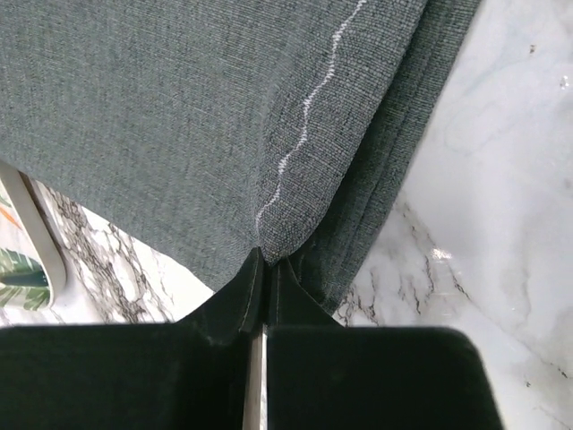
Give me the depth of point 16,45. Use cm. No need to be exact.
approximately 19 cm
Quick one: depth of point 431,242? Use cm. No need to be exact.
approximately 15 cm
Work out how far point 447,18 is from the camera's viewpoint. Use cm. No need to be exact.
approximately 11 cm
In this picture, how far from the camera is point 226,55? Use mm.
approximately 148 mm
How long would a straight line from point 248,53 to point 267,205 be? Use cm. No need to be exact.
approximately 6 cm
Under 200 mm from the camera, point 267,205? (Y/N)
Y
